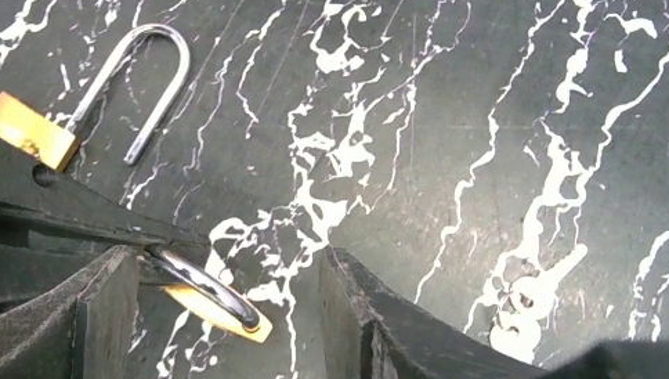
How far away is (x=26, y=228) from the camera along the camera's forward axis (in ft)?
0.66

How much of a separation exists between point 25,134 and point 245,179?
0.13 m

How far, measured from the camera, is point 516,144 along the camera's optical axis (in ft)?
1.03

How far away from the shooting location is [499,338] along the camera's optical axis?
299 millimetres

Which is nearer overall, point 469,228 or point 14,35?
point 469,228

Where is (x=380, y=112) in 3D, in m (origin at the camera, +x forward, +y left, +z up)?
(0.321, -0.023, 0.040)

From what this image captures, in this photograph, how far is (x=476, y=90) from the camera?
1.047ft

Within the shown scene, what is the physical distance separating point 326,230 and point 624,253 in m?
0.14

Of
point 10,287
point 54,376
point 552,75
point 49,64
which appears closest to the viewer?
point 54,376

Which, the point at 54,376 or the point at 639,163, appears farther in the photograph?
the point at 639,163

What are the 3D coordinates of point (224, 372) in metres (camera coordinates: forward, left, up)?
(0.306, 0.057, -0.095)

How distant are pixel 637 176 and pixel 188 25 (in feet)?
0.81

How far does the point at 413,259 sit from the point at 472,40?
0.386 feet

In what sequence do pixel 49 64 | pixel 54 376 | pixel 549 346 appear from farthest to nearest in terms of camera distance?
1. pixel 49 64
2. pixel 549 346
3. pixel 54 376

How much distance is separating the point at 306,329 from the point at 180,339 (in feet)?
0.22

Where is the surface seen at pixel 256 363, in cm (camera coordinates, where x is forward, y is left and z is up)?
(30.6, 4.1, -8.9)

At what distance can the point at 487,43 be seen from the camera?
12.69 inches

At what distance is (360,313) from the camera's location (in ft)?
0.32

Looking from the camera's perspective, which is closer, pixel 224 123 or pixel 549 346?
pixel 549 346

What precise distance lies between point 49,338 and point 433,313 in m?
0.24

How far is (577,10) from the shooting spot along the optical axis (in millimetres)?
322

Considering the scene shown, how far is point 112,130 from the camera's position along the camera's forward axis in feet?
1.09

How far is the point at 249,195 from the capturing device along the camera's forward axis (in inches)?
12.58
